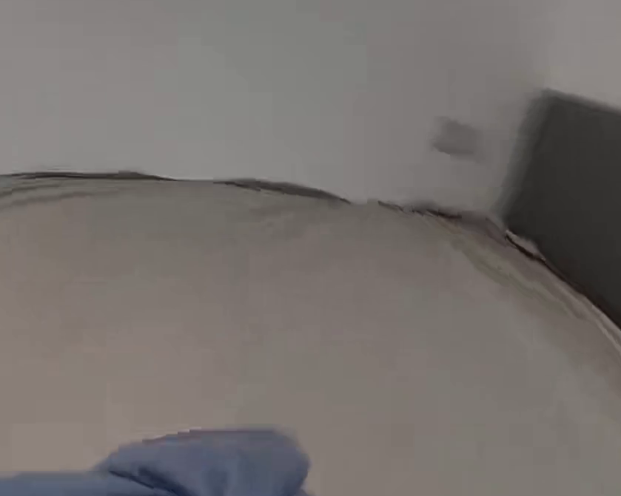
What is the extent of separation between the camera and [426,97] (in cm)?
132.2

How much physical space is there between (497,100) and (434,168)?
0.329 metres

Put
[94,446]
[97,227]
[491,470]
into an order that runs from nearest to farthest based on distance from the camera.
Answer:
[94,446], [491,470], [97,227]

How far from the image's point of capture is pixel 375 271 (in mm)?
818

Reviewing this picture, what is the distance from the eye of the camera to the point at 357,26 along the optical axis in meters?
1.155

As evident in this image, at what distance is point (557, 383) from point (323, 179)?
932 millimetres

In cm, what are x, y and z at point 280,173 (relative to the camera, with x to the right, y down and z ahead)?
(-8.6, -22.9, 128.2)

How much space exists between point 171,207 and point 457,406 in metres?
0.740

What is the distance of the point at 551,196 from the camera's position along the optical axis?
3.260 ft

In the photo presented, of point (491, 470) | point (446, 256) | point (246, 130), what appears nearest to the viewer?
point (491, 470)

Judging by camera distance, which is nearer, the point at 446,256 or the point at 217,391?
the point at 217,391

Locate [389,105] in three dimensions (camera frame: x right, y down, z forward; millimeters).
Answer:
(255, -455, 1297)

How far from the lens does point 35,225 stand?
0.753 meters

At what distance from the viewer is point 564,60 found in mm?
1024

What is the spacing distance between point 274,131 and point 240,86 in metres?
0.166

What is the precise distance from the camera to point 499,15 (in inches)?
49.01

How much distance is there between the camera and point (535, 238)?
1.041 m

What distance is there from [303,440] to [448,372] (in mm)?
259

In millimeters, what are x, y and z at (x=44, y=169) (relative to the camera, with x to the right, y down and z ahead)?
(-727, -251, 1018)

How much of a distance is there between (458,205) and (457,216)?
197 mm

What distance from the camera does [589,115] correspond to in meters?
0.877

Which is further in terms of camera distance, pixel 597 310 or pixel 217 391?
pixel 597 310
